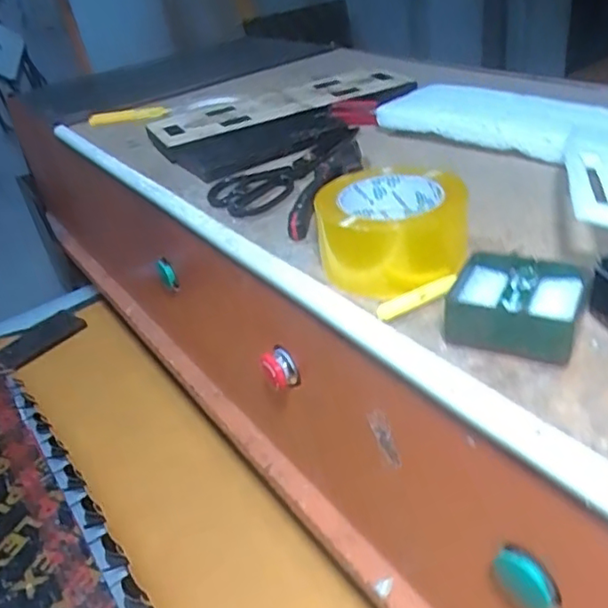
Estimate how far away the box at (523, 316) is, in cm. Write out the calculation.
Endpoints: (448, 292), (579, 317)
True size ≈ 8.4 cm
Size in pixels = √((579 − 448)² + (317 − 292)²) = 133 px
Focal length ≈ 600 px
Depth = focal length × true size ÷ size in pixels = 600 × 8.4 ÷ 133 = 37.9 cm
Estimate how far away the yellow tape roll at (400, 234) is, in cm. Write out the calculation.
Endpoints: (317, 233), (468, 233)
True size ≈ 11.4 cm
Size in pixels = 468 − 317 = 151 px
Depth = focal length × true size ÷ size in pixels = 600 × 11.4 ÷ 151 = 45.3 cm
